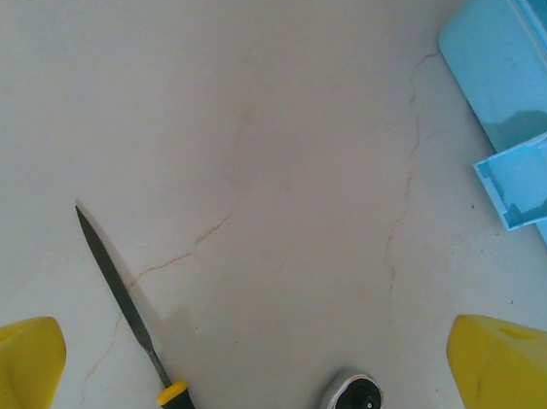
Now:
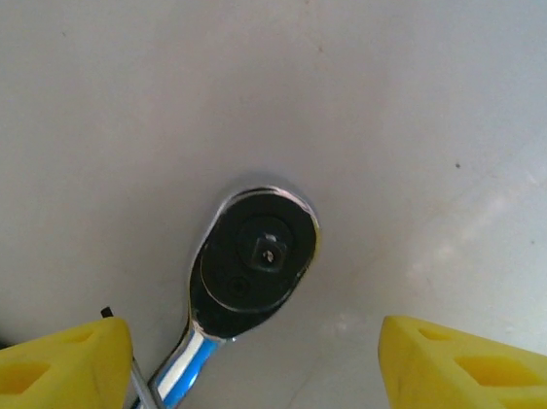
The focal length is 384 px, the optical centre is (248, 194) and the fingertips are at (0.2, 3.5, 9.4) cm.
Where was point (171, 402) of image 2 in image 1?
out of view
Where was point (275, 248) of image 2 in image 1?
[372, 401]
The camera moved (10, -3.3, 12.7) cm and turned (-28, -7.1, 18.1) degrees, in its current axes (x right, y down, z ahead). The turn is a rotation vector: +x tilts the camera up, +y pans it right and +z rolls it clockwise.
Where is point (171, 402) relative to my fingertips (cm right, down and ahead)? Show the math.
Same point in image 1: out of view, so can't triangulate
Depth ≈ 10.5 cm
Right of the camera = (x - centre x) × depth / focal length = (171 - 248) × 10.5 / 384 = -2.1 cm
Down from the camera = (y - centre y) × depth / focal length = (402 - 194) × 10.5 / 384 = 5.7 cm
From the fingertips = (right, down, depth) - fingertips = (-2.1, 5.7, 10.5) - (0.2, 3.5, 9.4) = (-2.3, 2.2, 1.1) cm
Between the fingers? no
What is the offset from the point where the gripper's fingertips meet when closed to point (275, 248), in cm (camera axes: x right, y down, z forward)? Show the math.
Same point in image 1: (372, 401)
Lens distortion: small
With the camera's turn undone = (372, 401) rotated by (28, 7.1, -18.1) degrees = (439, 152)
Disparity in x = 439 - 275 = 164 px
Pixels from centre = 439 - 248 = 191 px
Depth = (focal length × move right - pixels from centre × move ahead) / disparity = (384 × 10 - 191 × 12.7) / 164 = (3840 - 2425.7) / 164 = 1414.3 / 164 = 8.6 cm
Right of the camera = (x - centre x) × depth / focal length = (275 - 248) × 8.6 / 384 = 0.6 cm
Down from the camera = (y - centre y) × depth / focal length = (248 - 194) × 8.6 / 384 = 1.2 cm
From the fingertips = (right, down, depth) - fingertips = (0.6, 1.2, 8.6) - (0.2, 3.5, 9.4) = (0.4, -2.3, -0.8) cm
Between the fingers? no
